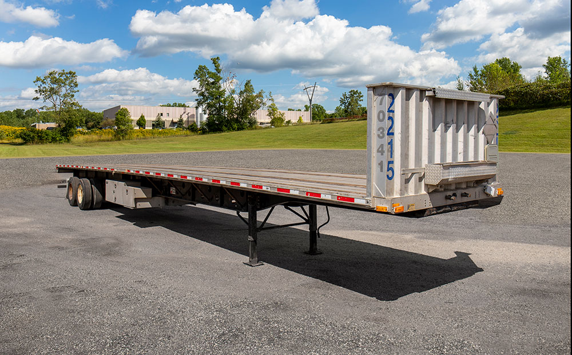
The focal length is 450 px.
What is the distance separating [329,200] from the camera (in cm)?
514

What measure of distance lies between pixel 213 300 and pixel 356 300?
1.74 metres

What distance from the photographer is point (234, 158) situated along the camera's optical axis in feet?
94.5

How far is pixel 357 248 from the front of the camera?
8188mm

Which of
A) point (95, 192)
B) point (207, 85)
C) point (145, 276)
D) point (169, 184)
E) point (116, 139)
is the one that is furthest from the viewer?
point (207, 85)

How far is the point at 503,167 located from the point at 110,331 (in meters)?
19.9

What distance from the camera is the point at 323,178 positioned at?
771 centimetres

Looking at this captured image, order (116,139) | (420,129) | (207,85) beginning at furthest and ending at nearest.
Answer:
(207,85) > (116,139) > (420,129)

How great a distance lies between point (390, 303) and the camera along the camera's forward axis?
539 cm

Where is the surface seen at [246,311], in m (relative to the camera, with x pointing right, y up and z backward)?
(-0.45, -1.52, -5.15)

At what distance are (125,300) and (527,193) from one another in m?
12.8

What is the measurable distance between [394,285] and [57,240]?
6.45 meters

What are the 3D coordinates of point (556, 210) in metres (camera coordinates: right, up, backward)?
(6.98, -0.86, -11.68)

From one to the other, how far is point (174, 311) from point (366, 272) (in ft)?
9.53

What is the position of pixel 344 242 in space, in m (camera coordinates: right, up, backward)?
(1.13, -1.25, -8.73)

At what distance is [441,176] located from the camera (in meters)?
4.95

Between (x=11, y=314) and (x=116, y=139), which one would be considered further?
(x=116, y=139)

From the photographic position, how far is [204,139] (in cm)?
5384

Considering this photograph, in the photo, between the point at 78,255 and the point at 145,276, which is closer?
the point at 145,276

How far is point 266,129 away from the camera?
6675 centimetres

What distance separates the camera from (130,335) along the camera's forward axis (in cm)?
452

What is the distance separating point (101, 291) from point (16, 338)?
4.47ft

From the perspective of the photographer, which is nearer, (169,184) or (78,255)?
(78,255)
